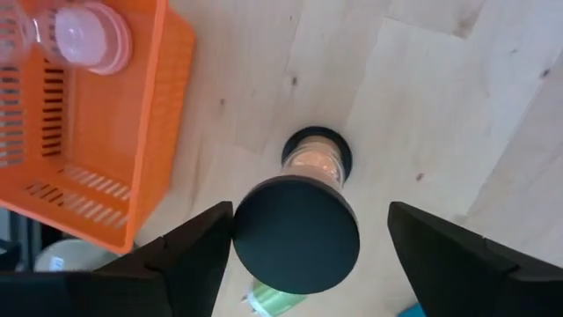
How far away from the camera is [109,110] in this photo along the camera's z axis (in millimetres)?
196

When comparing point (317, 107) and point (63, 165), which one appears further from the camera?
point (63, 165)

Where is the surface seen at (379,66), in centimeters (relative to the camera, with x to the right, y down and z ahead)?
(5.3, -5.3, 15.8)

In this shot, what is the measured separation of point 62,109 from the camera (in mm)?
201

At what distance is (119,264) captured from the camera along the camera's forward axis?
0.061 meters

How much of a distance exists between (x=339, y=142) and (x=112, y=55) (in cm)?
14.9

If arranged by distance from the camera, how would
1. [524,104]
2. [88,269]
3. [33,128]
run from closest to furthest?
[524,104], [33,128], [88,269]

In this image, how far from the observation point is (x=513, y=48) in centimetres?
14.4

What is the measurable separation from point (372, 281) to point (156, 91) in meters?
0.186

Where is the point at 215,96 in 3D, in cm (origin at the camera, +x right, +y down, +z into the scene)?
(-4.3, -4.1, 17.9)

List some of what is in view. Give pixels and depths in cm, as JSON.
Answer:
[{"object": "orange tray", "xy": [172, 106], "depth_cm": 17.0}, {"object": "sand timer", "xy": [297, 240], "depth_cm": 9.1}]

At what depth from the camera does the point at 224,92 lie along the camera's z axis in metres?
0.177

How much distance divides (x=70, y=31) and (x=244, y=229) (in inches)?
5.98

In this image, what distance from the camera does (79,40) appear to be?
15.8 cm

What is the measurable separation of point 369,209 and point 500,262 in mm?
125

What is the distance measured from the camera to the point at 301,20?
0.157 m

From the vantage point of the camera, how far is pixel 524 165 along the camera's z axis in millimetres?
161

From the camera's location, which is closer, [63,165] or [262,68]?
[262,68]
